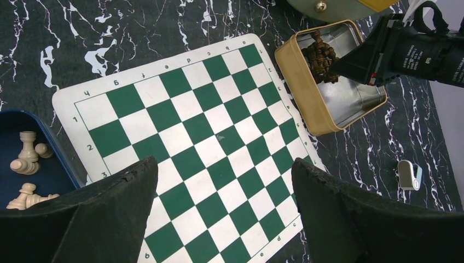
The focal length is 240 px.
### Relative distance to fingertips: is the board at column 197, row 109 or the chessman at column 319, row 54 closer?
board

### Is the blue tray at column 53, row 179 positioned less than 150 mm from the arm's fingertips?
no

